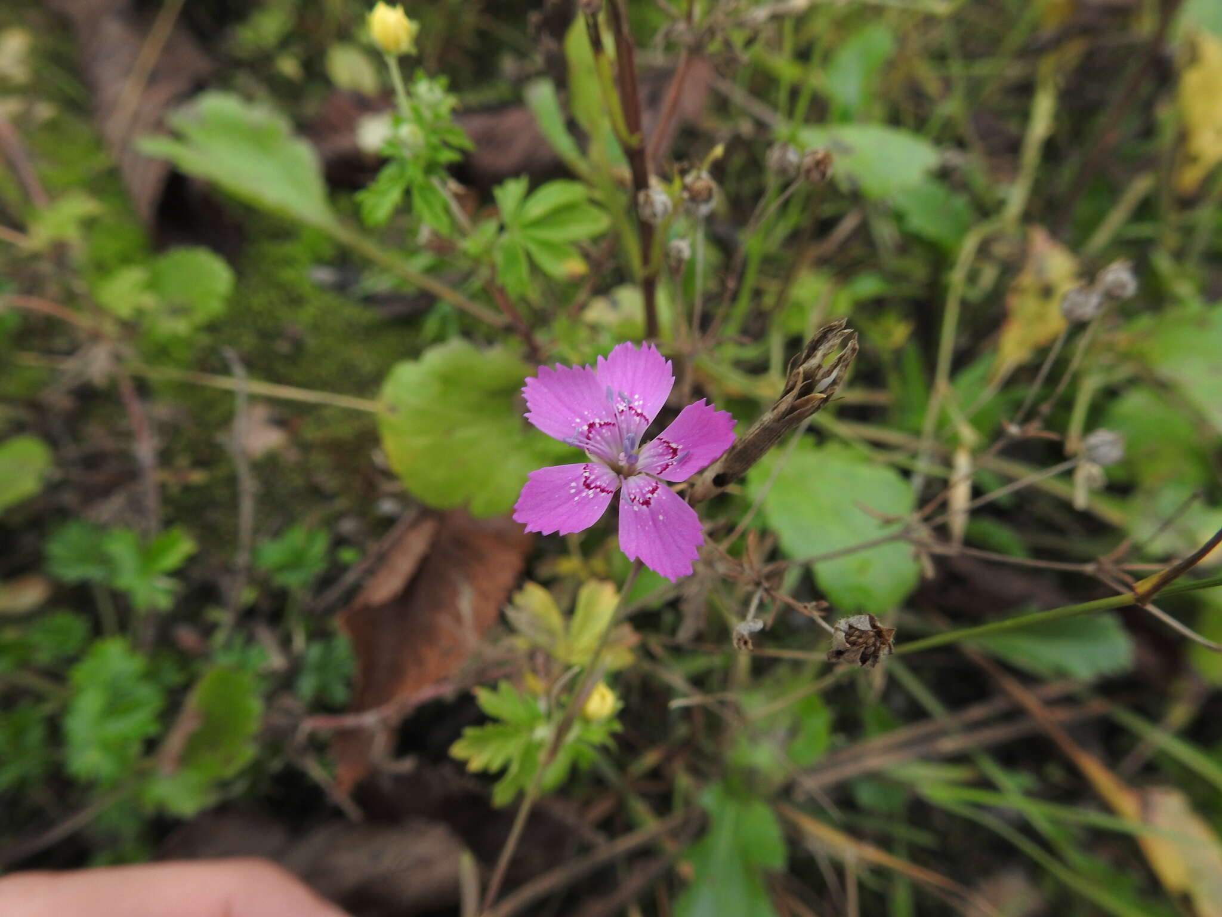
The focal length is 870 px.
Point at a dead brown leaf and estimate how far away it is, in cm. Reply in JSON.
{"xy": [423, 615], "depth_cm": 9.8}
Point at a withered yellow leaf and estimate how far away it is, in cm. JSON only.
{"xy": [1035, 299], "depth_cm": 10.8}
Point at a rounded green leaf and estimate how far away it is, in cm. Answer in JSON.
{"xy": [463, 428], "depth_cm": 9.5}
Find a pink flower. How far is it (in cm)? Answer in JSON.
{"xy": [621, 456], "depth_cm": 6.5}
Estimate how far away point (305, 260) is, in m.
0.122
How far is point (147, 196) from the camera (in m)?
0.119
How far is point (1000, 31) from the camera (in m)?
0.139
